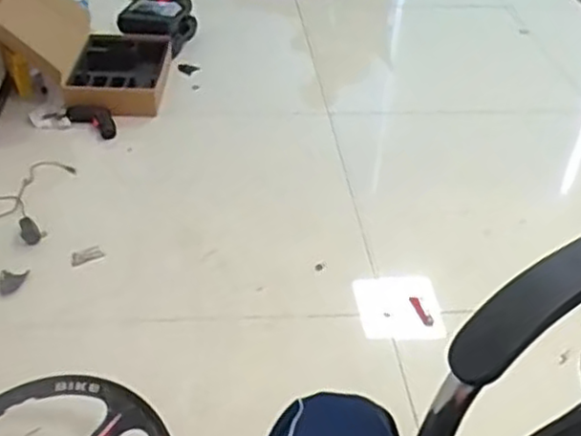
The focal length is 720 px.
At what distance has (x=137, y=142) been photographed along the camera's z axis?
6.210 feet

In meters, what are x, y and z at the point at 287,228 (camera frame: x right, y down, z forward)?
(-0.008, 0.023, 1.622)

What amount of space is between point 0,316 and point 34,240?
0.27 metres

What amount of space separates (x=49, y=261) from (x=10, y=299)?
14.3cm

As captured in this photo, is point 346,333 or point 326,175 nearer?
point 346,333

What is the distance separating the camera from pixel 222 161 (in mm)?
1818

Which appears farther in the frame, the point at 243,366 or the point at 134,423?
the point at 243,366

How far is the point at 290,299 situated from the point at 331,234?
195 millimetres

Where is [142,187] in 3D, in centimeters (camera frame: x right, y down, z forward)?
(-36.2, -7.4, 175.1)

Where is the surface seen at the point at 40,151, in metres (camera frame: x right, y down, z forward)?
(-0.647, -0.172, 1.839)

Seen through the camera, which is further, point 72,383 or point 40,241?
point 40,241

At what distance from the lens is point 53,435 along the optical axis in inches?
45.11

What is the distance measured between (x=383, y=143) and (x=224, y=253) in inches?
35.67

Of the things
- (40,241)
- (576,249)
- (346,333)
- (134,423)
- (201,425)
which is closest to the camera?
(576,249)

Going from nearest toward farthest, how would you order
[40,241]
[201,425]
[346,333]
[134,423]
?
[134,423]
[201,425]
[346,333]
[40,241]

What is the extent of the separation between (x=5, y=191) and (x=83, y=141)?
27.9cm

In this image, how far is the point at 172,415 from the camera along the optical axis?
4.239 feet

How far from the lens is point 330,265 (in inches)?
60.30

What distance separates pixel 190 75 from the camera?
7.450 feet

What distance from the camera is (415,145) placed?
2210 millimetres

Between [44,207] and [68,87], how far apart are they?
46.3cm

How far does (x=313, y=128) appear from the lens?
185.7cm

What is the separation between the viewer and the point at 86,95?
1977 millimetres
